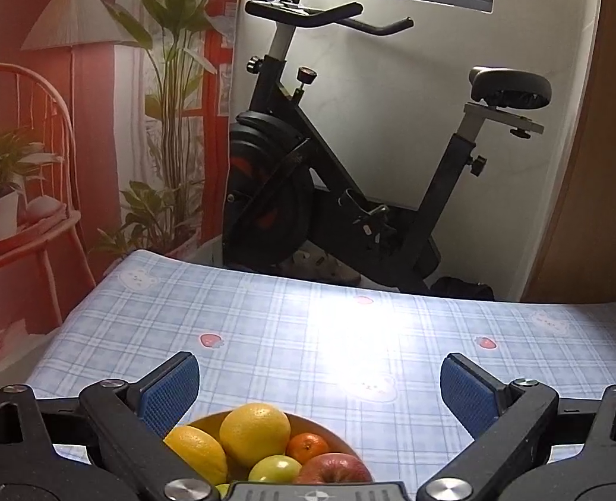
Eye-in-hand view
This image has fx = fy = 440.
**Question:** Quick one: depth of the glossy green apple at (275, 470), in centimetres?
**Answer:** In camera coordinates, the glossy green apple at (275, 470) has a depth of 30.5 centimetres.

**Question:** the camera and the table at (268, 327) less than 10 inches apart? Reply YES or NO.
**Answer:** NO.

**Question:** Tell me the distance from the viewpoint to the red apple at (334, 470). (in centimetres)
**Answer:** The red apple at (334, 470) appears at a camera distance of 27.0 centimetres.

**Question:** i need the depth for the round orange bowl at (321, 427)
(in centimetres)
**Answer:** The distance from the camera to the round orange bowl at (321, 427) is 37.3 centimetres.

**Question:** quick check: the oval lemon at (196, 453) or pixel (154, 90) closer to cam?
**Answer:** Between the oval lemon at (196, 453) and pixel (154, 90), the one more in the foreground is the oval lemon at (196, 453).

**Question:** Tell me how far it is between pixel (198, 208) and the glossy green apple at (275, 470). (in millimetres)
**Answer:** Measured point to point, pixel (198, 208) and the glossy green apple at (275, 470) are 978 millimetres apart.

